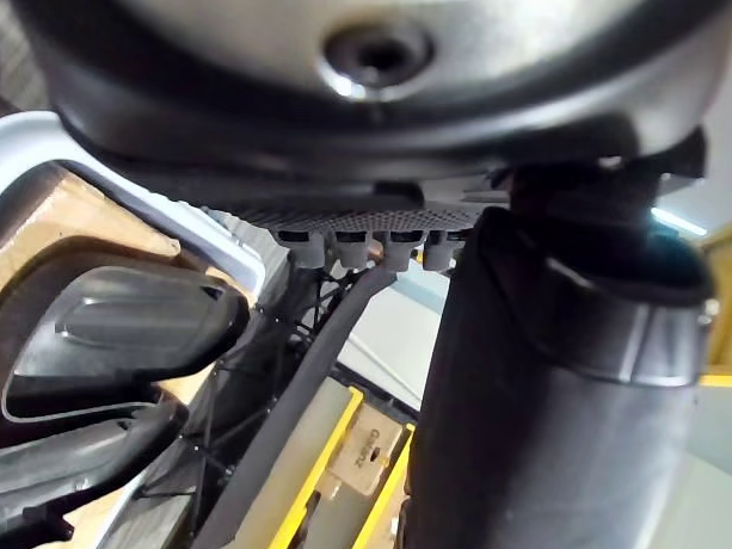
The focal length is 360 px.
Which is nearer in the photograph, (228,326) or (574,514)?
(574,514)

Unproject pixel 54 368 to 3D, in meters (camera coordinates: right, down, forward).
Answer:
(-0.276, 0.083, 0.319)

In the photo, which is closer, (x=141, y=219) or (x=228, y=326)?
(x=141, y=219)

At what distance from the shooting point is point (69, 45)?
4.4 centimetres

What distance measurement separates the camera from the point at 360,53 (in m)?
0.04

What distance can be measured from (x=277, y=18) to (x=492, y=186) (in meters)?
0.04

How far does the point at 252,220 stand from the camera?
3.24 inches

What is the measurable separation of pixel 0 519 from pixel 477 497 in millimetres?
470

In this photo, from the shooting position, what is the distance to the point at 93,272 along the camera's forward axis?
0.999 ft

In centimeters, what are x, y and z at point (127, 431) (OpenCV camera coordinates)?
(-27.0, 17.8, 40.4)

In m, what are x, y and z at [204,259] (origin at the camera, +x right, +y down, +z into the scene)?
(-0.200, -0.018, 0.454)

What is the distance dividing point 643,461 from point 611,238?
0.102 feet

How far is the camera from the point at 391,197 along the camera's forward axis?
6.2 centimetres

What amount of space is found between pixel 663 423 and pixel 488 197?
0.04 metres

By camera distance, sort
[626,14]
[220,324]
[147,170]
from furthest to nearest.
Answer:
[220,324] → [147,170] → [626,14]

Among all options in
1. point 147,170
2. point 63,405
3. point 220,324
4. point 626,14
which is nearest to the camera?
point 626,14

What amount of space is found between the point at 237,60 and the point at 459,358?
53 millimetres

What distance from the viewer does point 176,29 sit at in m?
0.04

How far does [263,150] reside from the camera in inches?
2.04

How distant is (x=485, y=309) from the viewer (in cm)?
5.5

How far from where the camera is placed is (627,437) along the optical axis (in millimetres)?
46

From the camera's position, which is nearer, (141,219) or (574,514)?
(574,514)
